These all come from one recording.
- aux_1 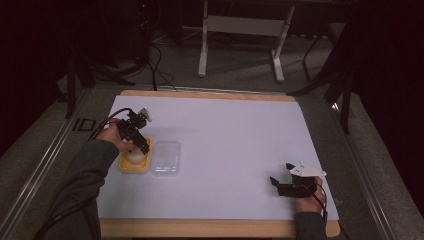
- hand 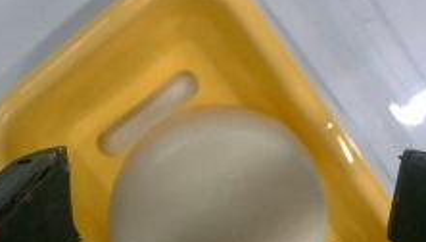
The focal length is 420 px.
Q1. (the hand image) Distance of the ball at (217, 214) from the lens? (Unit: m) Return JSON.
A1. {"value_m": 0.122}

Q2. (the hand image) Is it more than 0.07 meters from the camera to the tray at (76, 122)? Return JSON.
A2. {"value": true}

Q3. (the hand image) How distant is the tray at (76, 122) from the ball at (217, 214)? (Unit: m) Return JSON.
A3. {"value_m": 0.061}

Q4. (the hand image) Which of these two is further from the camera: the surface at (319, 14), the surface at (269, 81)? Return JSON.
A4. {"value": "surface at (319, 14)"}

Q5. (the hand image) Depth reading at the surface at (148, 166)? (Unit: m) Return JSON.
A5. {"value_m": 0.123}

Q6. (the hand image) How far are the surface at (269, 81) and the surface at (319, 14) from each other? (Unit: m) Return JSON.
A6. {"value_m": 0.042}

